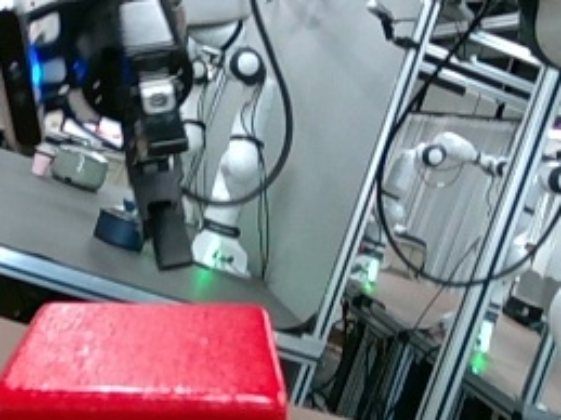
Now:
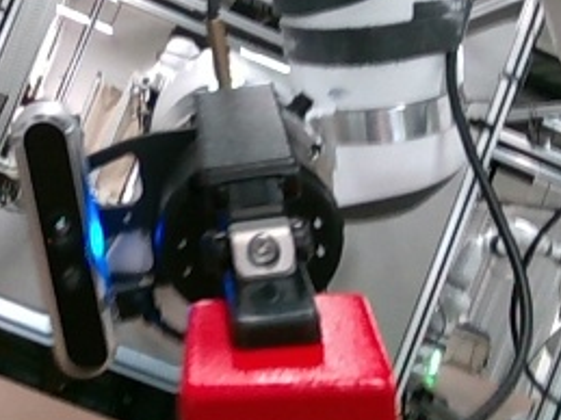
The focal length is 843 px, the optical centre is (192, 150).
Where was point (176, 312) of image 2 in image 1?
moved
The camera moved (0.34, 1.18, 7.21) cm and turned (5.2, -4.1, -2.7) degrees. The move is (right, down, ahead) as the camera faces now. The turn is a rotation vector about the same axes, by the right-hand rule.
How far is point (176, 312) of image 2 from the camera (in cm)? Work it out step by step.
Same point in image 1: it moved, so can't triangulate
Estimated depth ≈ 33.8 cm
